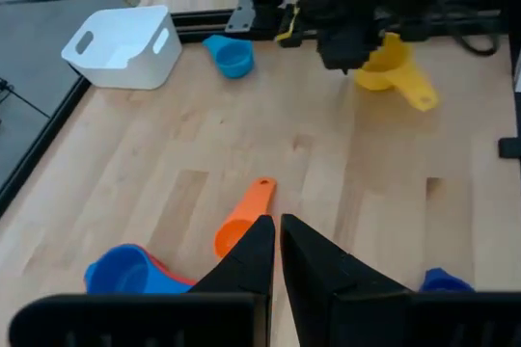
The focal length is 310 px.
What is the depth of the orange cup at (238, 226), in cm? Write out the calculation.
True size ≈ 12.2 cm
Edge pixels: (217, 256), (273, 179)
Apparent size = √((273 − 217)² + (256 − 179)²) = 95 px
Depth = focal length × true size / apparent size = 310 × 12.2 / 95 = 39.8 cm
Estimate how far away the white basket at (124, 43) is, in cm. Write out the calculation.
True size ≈ 22.4 cm
Edge pixels: (65, 47), (180, 47)
Apparent size = 180 − 65 = 115 px
Depth = focal length × true size / apparent size = 310 × 22.4 / 115 = 60.4 cm
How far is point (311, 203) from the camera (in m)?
0.390
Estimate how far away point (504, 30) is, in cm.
43.7
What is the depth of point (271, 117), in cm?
47.8
